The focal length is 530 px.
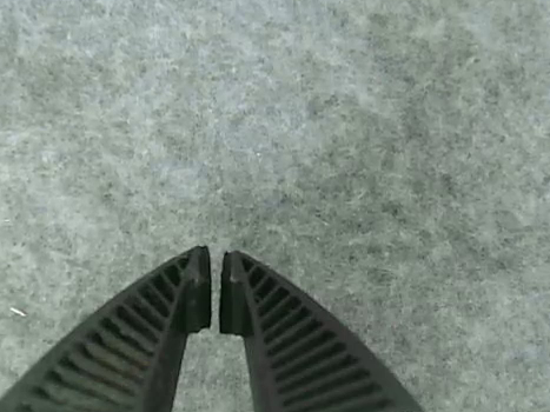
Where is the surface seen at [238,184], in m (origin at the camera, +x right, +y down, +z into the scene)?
(-0.011, -0.007, 0.161)

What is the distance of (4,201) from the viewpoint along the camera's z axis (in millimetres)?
151

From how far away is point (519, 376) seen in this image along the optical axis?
0.172 m

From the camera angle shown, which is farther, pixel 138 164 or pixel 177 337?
pixel 138 164

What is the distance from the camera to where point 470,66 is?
172 mm

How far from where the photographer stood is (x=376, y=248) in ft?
0.547

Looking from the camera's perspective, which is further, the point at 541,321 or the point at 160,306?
the point at 541,321

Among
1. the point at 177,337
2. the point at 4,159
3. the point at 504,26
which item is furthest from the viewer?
the point at 504,26

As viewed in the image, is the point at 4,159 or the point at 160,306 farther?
the point at 4,159

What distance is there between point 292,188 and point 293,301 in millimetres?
55

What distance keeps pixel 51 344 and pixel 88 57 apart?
8.5cm

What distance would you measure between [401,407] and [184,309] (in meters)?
0.049

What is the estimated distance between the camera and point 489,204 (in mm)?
172

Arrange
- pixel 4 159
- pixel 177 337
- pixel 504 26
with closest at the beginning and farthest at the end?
pixel 177 337 < pixel 4 159 < pixel 504 26

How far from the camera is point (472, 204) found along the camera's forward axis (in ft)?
0.563

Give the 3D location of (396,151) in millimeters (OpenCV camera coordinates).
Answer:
(38, -17, 168)

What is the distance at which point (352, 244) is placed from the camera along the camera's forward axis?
6.52 inches

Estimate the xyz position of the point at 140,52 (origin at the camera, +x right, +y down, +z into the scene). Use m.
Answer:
(-0.041, -0.047, 0.157)

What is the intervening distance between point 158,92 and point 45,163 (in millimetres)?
39

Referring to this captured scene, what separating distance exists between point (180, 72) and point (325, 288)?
0.079 metres

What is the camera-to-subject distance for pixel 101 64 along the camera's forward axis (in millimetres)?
156

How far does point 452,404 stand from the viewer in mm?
169

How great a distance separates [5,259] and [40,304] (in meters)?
0.016
